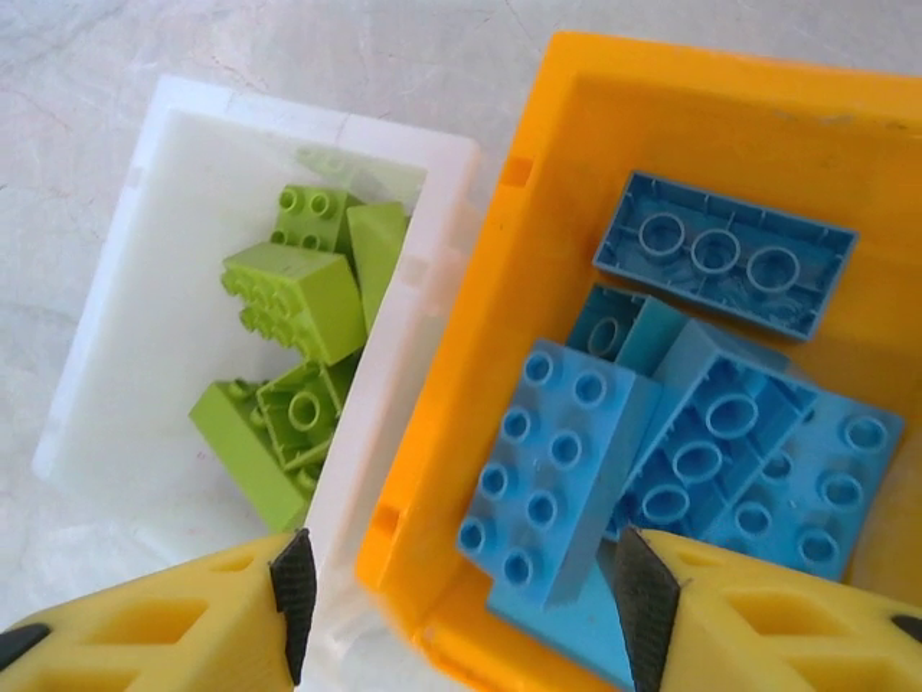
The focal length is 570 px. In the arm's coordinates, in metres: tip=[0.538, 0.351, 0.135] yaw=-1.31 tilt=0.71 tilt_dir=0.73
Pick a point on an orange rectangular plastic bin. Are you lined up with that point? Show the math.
Orange rectangular plastic bin: at (477, 359)
Where the gripper would land if lowered straight down: (539, 519)
Error right in the image ≈ -0.009 m
Error up in the image ≈ 0.039 m
Image right, in the arm's axes = (cos(yaw), sin(yaw)) = (cos(-1.31), sin(-1.31)) = (0.258, -0.966)
Image up, in the arm's axes = (-sin(yaw), cos(yaw)) = (0.966, 0.258)
Move = error right × image right + error up × image up = -0.009 × (0.258, -0.966) + 0.039 × (0.966, 0.258) = (0.035, 0.019) m
New position = tip + move = (0.538, 0.351) + (0.035, 0.019) = (0.573, 0.370) m
Length of the move = √(0.035² + 0.019²) = 0.040 m
Lined up (within 0.02 m)? 0.040 ≥ 0.02, so no
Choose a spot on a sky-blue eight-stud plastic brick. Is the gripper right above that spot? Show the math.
Sky-blue eight-stud plastic brick: at (555, 460)
Where the gripper would land if lowered straight down: (539, 519)
Error right in the image ≈ 0.005 m
Error up in the image ≈ 0.014 m
Image right, in the arm's axes = (cos(yaw), sin(yaw)) = (cos(-1.31), sin(-1.31)) = (0.258, -0.966)
Image up, in the arm's axes = (-sin(yaw), cos(yaw)) = (0.966, 0.258)
Move = error right × image right + error up × image up = 0.005 × (0.258, -0.966) + 0.014 × (0.966, 0.258) = (0.015, -0.001) m
New position = tip + move = (0.538, 0.351) + (0.015, -0.001) = (0.553, 0.350) m
Length of the move = √(0.015² + (-0.001)²) = 0.015 m
Lined up (within 0.02 m)? 0.015 < 0.02, so yes
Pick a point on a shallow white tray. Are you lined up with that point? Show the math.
Shallow white tray: at (395, 391)
Where the gripper would land if lowered straight down: (539, 519)
Error right in the image ≈ -0.031 m
Error up in the image ≈ 0.032 m
Image right, in the arm's axes = (cos(yaw), sin(yaw)) = (cos(-1.31), sin(-1.31)) = (0.258, -0.966)
Image up, in the arm's axes = (-sin(yaw), cos(yaw)) = (0.966, 0.258)
Move = error right × image right + error up × image up = -0.031 × (0.258, -0.966) + 0.032 × (0.966, 0.258) = (0.023, 0.038) m
New position = tip + move = (0.538, 0.351) + (0.023, 0.038) = (0.561, 0.389) m
Length of the move = √(0.023² + 0.038²) = 0.044 m
Lined up (within 0.02 m)? 0.044 ≥ 0.02, so no
